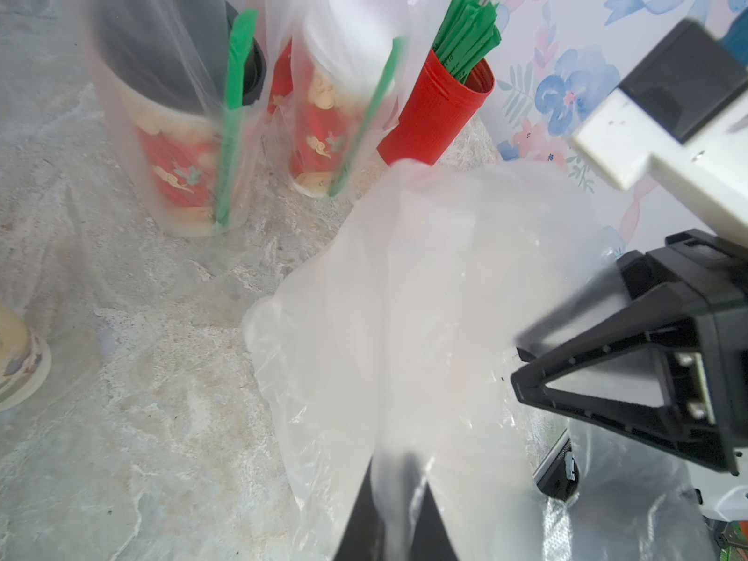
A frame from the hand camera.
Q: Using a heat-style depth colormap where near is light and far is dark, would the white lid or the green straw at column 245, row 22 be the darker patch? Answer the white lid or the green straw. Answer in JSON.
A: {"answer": "the white lid"}
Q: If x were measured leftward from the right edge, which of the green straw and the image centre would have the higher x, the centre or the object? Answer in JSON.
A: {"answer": "the object"}
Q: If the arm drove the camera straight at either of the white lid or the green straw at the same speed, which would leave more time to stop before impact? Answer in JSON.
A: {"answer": "the white lid"}
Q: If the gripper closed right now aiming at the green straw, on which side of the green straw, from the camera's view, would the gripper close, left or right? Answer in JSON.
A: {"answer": "right"}
